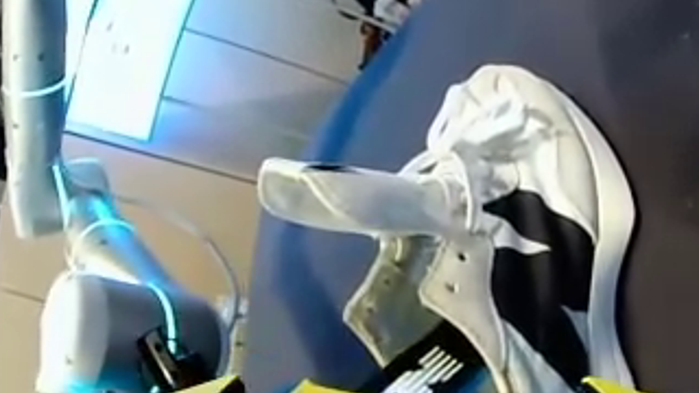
If the arms must not cross, with one working from the image's left and the other from its right, which object goes to the right arm, the shoe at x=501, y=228 or the tongue?
the shoe
Turning the picture 90 degrees clockwise into portrait, which half would hold the shoe, the top or bottom?
bottom
